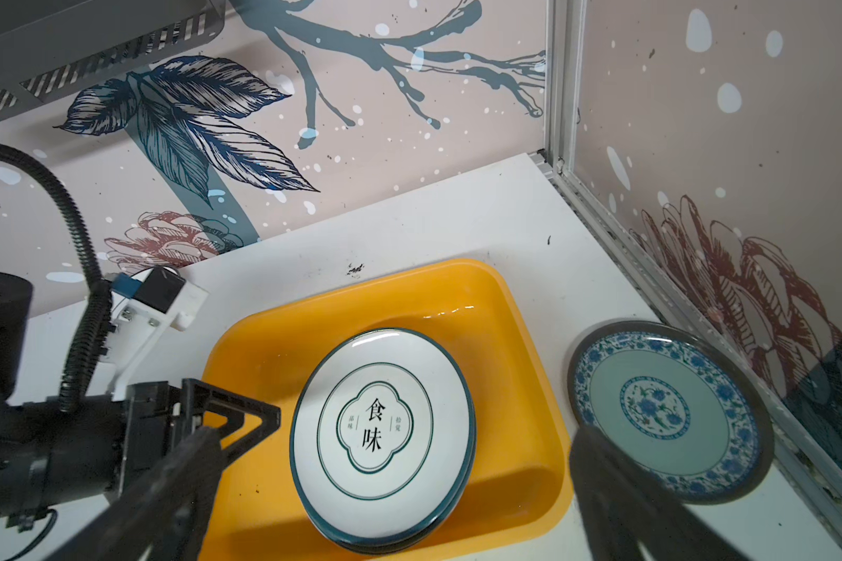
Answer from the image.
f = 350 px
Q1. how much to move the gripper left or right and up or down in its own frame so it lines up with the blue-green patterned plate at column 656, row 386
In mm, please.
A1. The gripper should go 250 millimeters to the right and 181 millimeters down.

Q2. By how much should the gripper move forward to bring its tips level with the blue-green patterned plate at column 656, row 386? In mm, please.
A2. The blue-green patterned plate at column 656, row 386 is 187 millimeters ahead.

